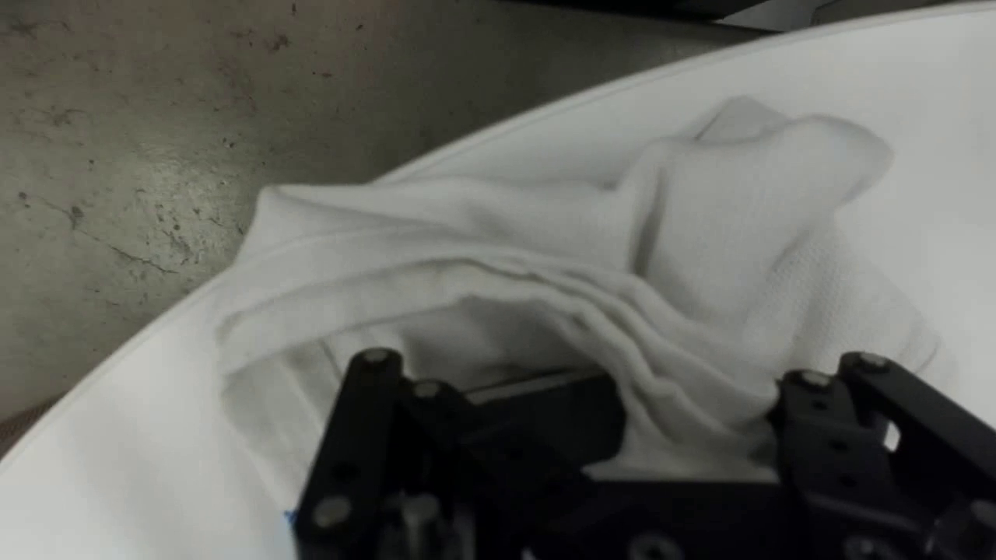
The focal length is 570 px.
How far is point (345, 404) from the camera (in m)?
0.115
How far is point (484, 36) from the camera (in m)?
0.922
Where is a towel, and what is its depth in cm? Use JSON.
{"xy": [679, 278], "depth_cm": 14.3}
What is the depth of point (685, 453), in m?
0.132
